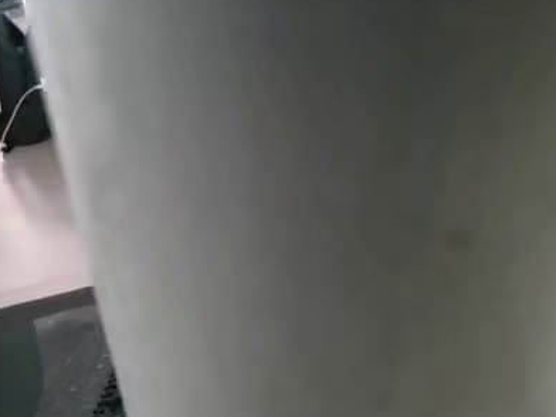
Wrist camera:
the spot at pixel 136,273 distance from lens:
53 mm
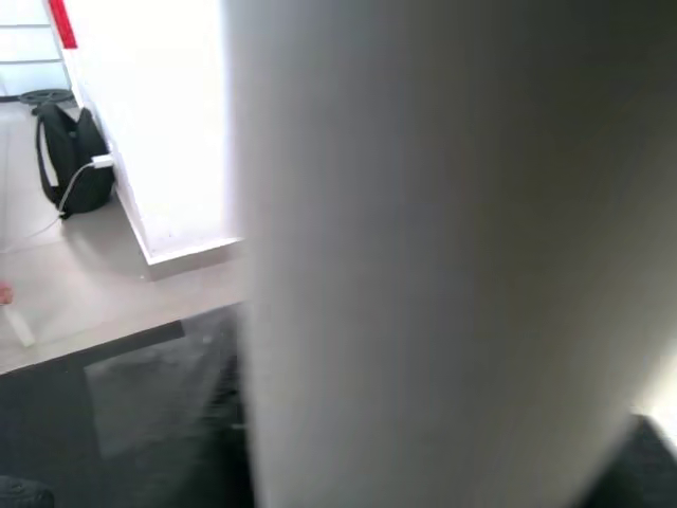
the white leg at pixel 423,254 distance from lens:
49 mm
